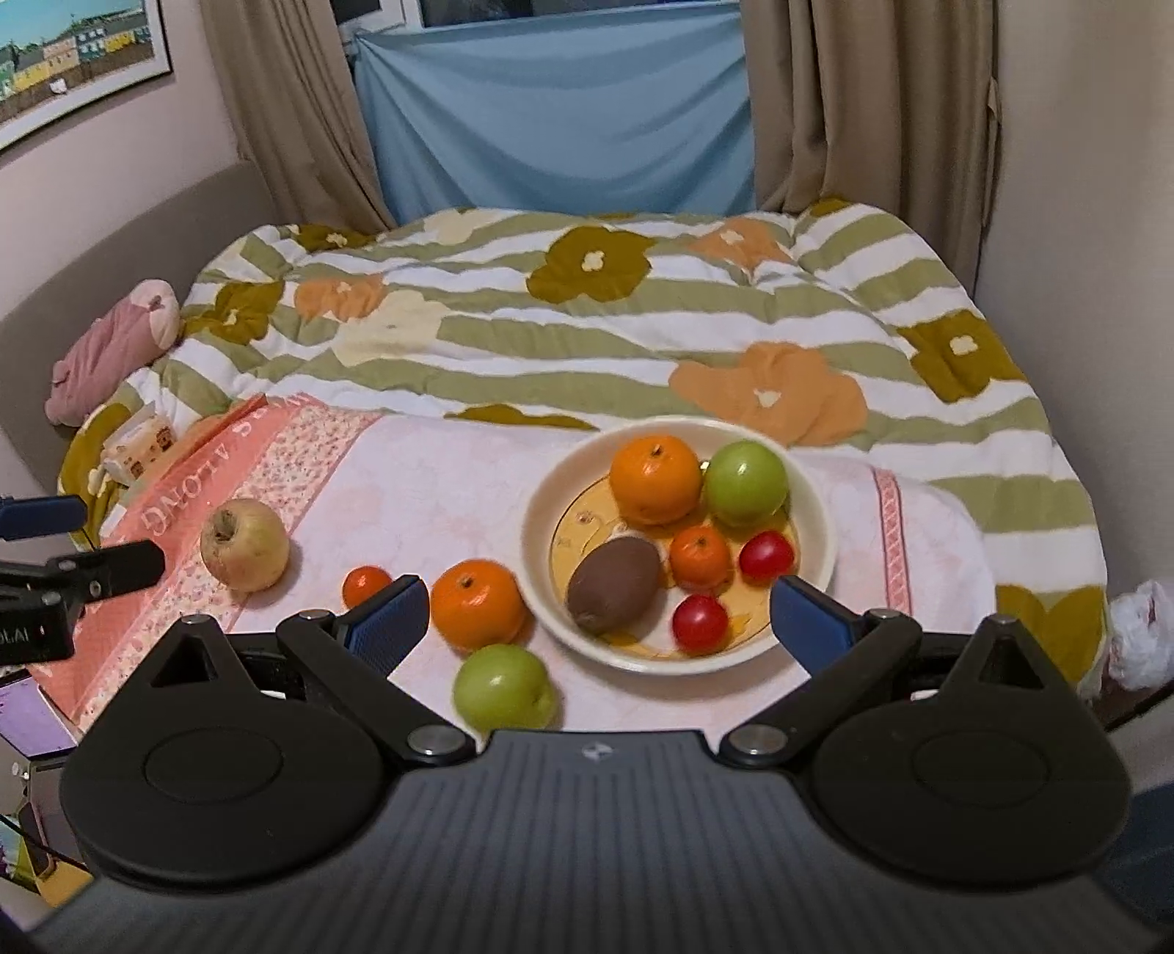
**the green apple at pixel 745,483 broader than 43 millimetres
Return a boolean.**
True

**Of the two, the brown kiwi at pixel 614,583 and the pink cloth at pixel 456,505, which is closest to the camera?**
The closer one is the brown kiwi.

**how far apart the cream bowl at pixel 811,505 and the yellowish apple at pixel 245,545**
Around 389 millimetres, point to point.

